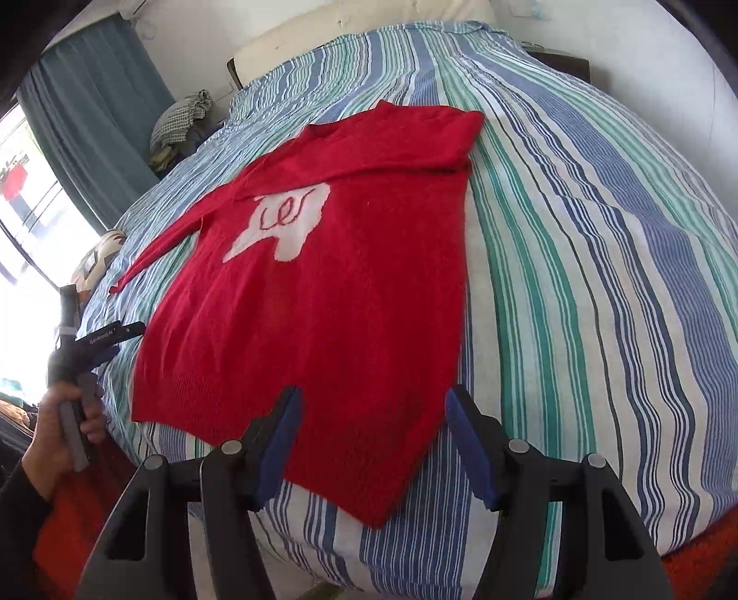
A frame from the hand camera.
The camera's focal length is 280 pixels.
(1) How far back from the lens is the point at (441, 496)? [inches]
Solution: Roughly 4.2 inches
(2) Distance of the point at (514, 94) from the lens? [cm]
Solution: Roughly 28.4 centimeters
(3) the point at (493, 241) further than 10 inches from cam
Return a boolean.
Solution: False
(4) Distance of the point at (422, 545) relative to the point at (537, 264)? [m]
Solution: Roughly 0.161 meters
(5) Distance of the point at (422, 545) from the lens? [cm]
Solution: Roughly 9.5 centimeters
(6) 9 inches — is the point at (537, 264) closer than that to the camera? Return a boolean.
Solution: True
